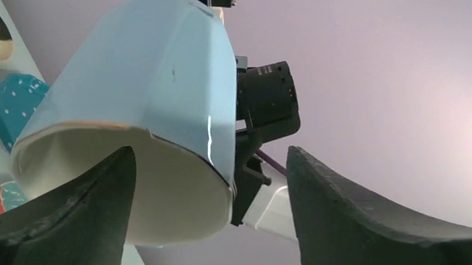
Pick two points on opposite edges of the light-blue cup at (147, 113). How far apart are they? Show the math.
Actual size ≈ 7.0 cm
Opposite edges: (61, 74), (234, 153)
Apparent size = sqrt((234 - 61)^2 + (153 - 74)^2) = 190 px
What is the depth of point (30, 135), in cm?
11.5
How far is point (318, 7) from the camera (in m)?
0.70
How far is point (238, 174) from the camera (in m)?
0.35
